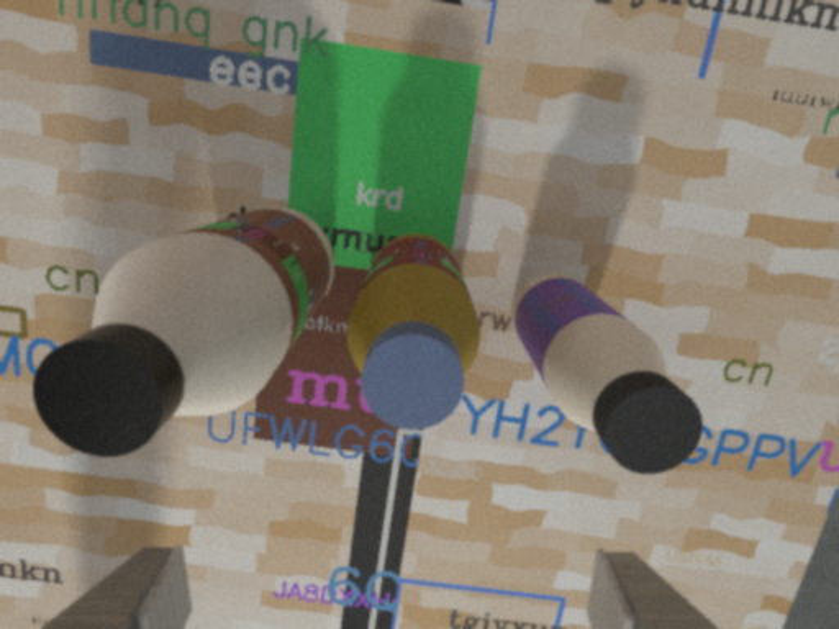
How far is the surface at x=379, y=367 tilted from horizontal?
roughly 0°
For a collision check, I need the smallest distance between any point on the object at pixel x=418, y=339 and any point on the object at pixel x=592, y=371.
roughly 30 mm
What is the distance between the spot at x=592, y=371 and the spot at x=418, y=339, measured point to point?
roughly 70 mm
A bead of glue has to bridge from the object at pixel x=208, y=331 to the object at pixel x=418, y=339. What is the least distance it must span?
roughly 19 mm
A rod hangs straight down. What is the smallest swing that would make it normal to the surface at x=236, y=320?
roughly 64°
